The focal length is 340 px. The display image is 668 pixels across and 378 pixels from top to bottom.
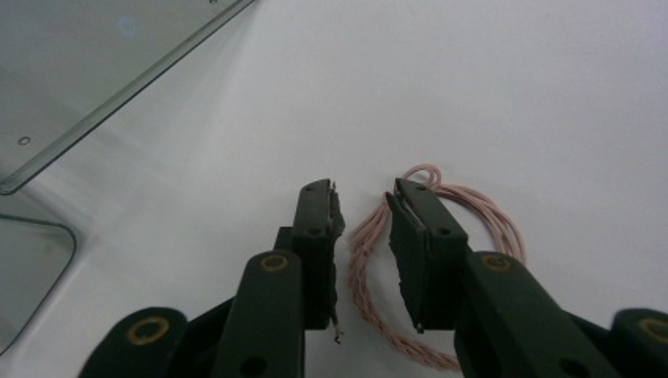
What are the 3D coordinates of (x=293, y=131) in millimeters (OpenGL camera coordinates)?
(-15, 22, -133)

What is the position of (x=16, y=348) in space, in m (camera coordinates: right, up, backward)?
(-0.116, -0.059, -0.126)

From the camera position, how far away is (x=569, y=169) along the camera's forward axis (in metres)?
0.12

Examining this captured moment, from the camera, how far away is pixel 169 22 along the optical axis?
6.01 inches

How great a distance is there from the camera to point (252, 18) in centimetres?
14.8

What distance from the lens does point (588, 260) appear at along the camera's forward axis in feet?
0.36

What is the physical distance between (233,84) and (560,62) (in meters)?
0.13

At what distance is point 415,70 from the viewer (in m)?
0.13

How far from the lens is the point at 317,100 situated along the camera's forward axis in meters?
0.14

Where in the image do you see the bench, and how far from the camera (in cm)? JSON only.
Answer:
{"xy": [511, 95], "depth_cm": 12.7}

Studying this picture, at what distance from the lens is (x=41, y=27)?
160 millimetres

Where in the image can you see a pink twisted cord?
(501,221)

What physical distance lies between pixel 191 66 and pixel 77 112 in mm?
53

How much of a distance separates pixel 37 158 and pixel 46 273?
5.0 centimetres

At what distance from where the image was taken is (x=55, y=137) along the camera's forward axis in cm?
14.5

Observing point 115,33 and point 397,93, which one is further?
point 115,33

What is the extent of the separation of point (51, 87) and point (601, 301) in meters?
0.23

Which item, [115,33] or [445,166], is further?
[115,33]
